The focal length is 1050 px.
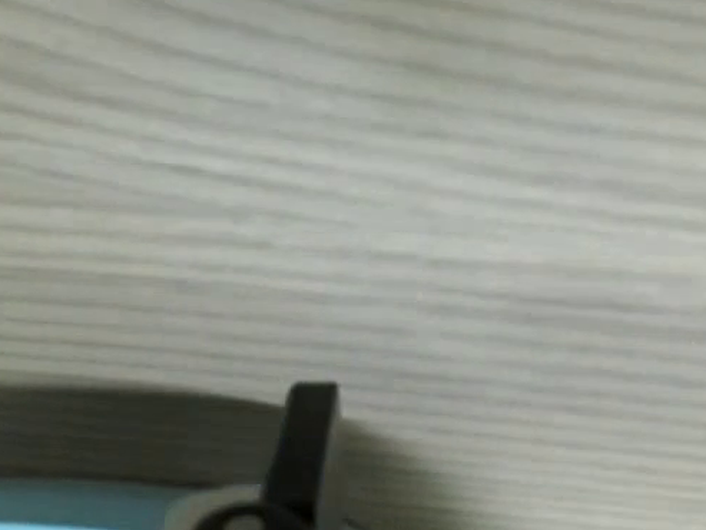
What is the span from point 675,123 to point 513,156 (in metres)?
0.031

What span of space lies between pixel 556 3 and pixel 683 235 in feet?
0.174

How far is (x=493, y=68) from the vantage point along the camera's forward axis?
19.5 centimetres

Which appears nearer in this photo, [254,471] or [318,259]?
[318,259]

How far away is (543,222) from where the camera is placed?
8.18 inches

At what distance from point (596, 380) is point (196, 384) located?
0.292ft

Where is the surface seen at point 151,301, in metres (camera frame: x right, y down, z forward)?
(-0.043, 0.008, 0.230)

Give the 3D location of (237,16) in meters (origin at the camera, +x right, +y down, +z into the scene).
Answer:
(-0.021, -0.045, 0.197)

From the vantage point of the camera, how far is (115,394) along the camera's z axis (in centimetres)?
24.3

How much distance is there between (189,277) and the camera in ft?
0.738

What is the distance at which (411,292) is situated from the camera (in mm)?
219

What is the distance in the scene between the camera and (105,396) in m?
0.244

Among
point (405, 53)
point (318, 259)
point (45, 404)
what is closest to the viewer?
point (405, 53)

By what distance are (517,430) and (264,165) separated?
8.2 centimetres

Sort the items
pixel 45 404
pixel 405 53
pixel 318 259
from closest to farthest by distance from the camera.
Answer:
pixel 405 53
pixel 318 259
pixel 45 404

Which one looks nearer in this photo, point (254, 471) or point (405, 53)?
point (405, 53)

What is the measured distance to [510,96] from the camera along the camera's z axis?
19.6cm

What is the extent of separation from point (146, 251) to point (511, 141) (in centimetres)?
8.0

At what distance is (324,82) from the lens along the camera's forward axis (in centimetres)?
20.1

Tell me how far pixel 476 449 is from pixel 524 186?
0.066 metres

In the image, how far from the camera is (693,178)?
19.9 centimetres

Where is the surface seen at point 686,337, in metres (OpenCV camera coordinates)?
(0.070, 0.015, 0.215)

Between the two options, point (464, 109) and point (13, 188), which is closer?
point (464, 109)
